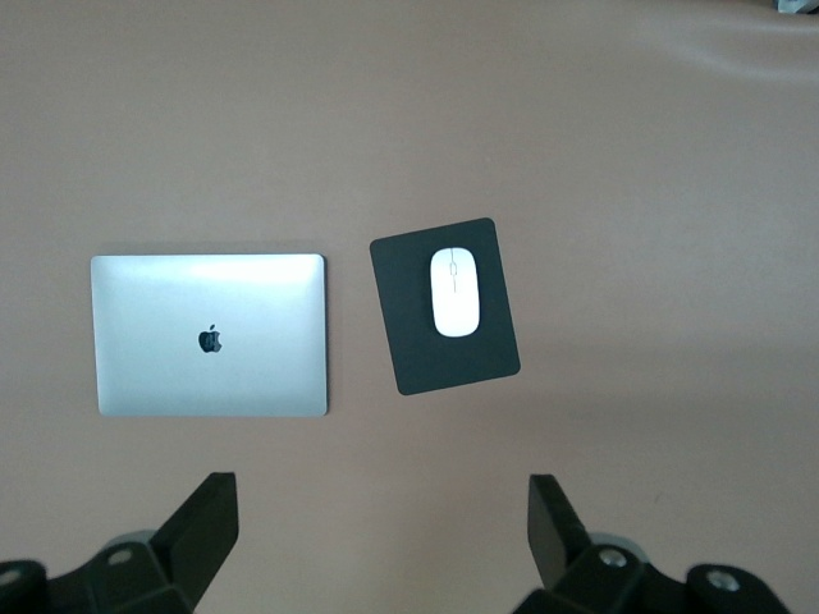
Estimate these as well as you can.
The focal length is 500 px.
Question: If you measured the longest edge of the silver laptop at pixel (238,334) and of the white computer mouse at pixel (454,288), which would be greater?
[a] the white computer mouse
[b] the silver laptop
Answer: [b] the silver laptop

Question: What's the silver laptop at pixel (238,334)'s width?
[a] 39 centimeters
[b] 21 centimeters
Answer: [b] 21 centimeters

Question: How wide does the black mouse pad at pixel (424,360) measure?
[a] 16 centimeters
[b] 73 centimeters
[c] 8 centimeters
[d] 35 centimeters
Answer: [a] 16 centimeters

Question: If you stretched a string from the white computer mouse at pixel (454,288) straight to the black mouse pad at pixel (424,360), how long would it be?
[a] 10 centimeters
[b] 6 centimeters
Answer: [a] 10 centimeters

